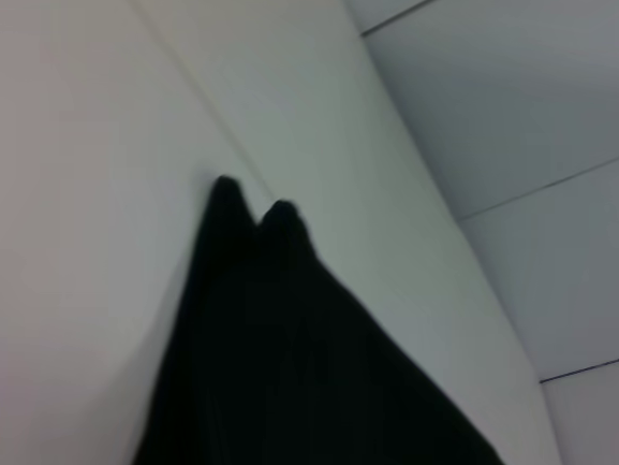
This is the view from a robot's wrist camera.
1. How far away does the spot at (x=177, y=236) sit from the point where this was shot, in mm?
275 mm
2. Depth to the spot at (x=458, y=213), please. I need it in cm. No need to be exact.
108 cm
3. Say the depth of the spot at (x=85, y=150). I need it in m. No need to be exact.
0.24 m
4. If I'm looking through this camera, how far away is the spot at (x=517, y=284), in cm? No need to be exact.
112 cm
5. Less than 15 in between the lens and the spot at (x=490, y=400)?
no
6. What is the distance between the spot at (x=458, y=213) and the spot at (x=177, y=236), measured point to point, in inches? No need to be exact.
34 in
